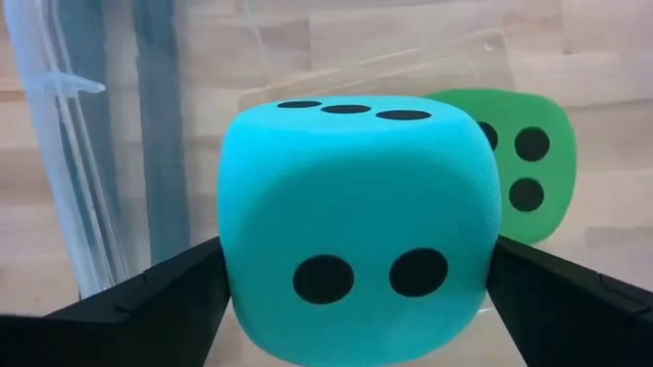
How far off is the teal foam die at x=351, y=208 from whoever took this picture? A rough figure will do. 81 mm
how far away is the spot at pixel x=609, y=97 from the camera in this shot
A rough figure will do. 239 mm
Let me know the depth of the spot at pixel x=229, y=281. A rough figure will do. 91 mm
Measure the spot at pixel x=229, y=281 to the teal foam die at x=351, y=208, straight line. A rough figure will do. 40 mm
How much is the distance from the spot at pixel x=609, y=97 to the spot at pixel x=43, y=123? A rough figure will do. 422 mm
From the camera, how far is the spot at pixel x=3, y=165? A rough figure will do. 250 mm
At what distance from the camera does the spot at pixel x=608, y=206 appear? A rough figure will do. 242 mm
